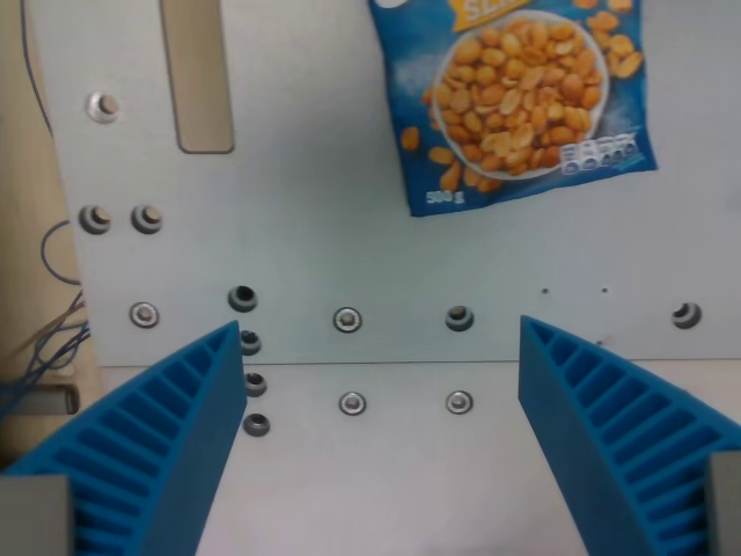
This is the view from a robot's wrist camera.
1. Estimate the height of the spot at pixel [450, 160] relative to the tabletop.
0.019 m
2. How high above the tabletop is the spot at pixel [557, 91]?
0.027 m
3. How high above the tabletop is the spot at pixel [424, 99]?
0.021 m
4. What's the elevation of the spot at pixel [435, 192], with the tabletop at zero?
0.021 m
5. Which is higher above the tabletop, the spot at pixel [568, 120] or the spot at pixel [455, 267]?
the spot at pixel [568, 120]
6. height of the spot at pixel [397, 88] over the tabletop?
0.019 m
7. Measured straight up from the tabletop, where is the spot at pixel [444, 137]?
0.018 m
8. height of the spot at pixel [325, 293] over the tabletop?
0.000 m
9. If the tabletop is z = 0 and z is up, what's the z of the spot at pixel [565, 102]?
0.027 m
